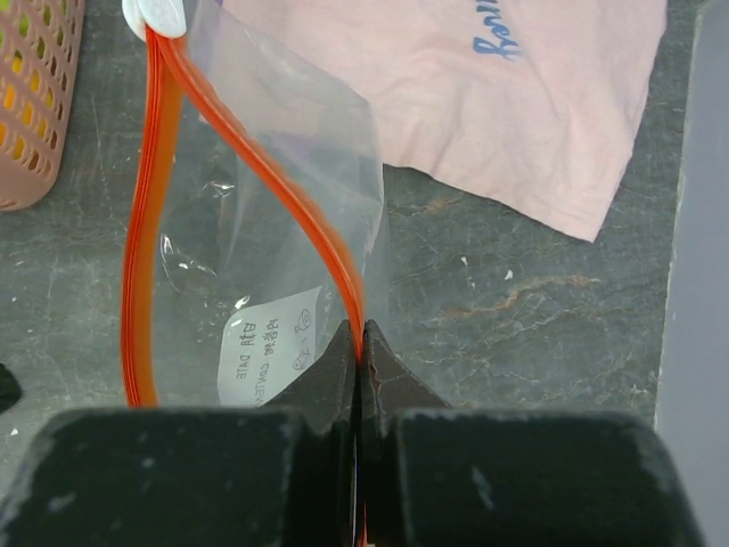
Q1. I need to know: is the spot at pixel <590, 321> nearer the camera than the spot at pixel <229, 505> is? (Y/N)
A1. N.

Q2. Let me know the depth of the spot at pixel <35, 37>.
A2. About 27.3 cm.

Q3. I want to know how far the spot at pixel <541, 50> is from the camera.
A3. About 41.8 cm.

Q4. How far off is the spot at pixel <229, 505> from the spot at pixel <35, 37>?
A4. About 35.1 cm.

